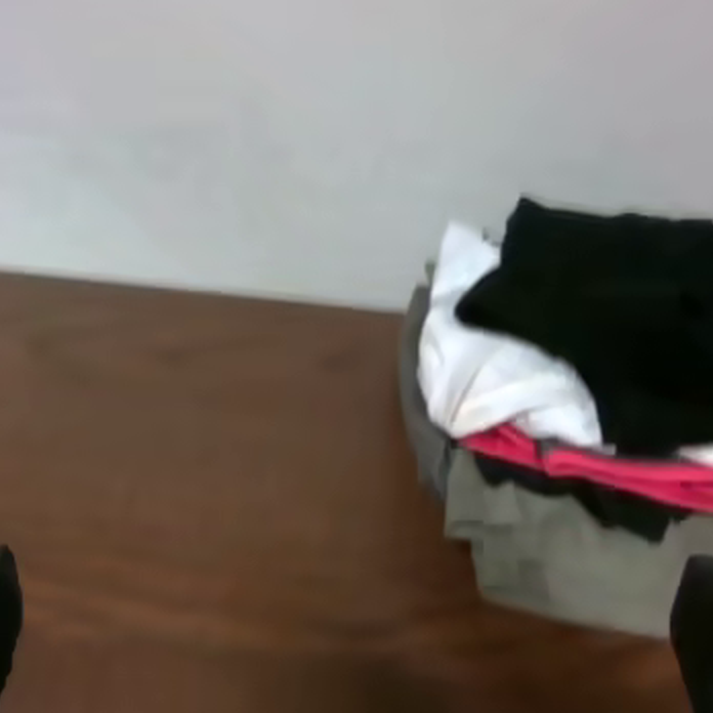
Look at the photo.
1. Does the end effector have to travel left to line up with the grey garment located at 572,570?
no
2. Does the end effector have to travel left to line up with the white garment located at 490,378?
no
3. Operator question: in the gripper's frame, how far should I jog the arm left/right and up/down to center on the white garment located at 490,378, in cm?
It's 7.9 cm to the right and 9.2 cm down in the gripper's frame.
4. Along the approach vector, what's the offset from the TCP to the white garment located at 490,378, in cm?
Still 26.5 cm.
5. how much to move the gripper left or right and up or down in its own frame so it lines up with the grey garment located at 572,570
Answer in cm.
The alignment correction needed for the grey garment located at 572,570 in gripper coordinates is 12.6 cm to the right and 19.0 cm down.
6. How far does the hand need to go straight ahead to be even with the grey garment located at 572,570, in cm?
That'd be 21.9 cm.
